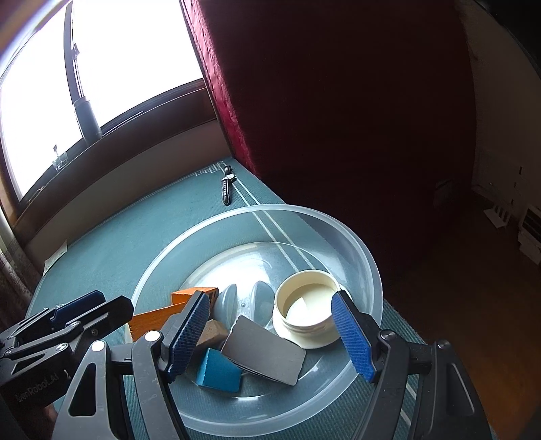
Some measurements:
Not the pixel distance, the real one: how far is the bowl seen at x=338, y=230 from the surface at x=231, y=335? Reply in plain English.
Approximately 12.7 cm.
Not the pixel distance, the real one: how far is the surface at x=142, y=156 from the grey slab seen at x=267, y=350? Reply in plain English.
Approximately 63.9 cm.
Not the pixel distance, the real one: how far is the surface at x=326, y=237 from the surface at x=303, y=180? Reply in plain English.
Approximately 27.7 cm.
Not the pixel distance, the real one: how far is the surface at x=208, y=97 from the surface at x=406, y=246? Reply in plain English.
Approximately 96.6 cm.
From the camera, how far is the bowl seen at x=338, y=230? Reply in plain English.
I'd estimate 18.2 cm.
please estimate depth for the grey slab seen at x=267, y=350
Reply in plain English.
Close to 12.0 cm.
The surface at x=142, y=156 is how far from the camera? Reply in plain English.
Somewhere near 50.9 cm.
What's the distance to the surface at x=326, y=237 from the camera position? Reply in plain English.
Roughly 21.0 cm from the viewpoint.
